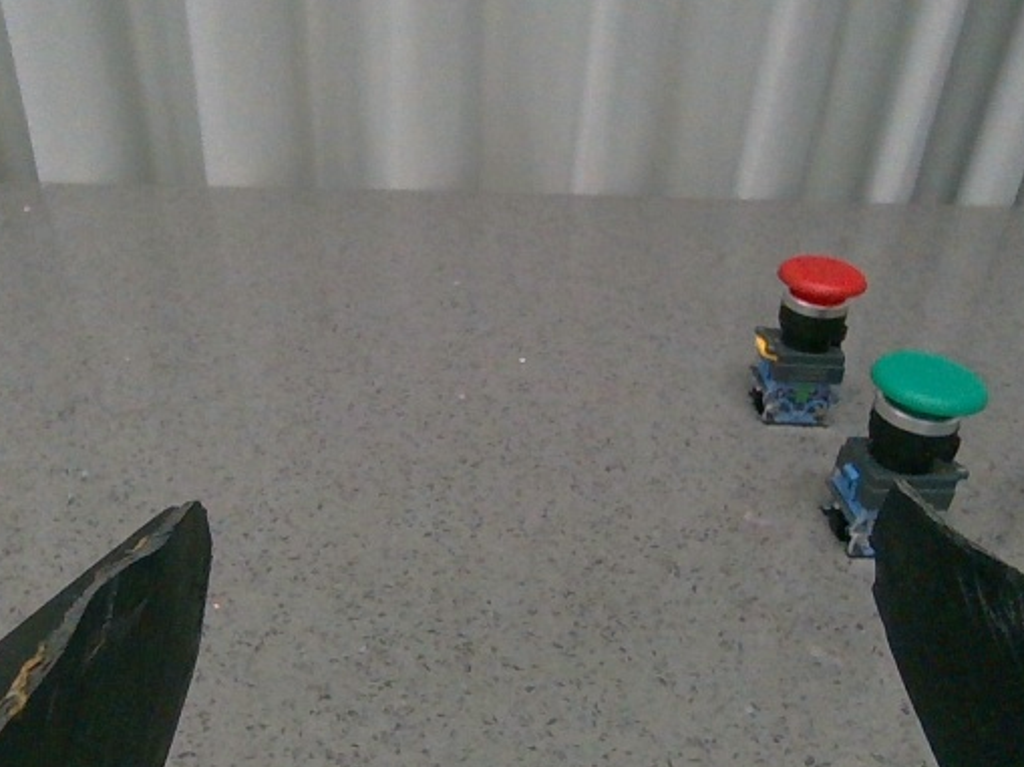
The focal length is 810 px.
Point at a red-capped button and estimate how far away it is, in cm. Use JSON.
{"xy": [823, 280], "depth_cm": 35.7}
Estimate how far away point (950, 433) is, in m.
0.289
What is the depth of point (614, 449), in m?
0.369
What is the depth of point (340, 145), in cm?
70.1
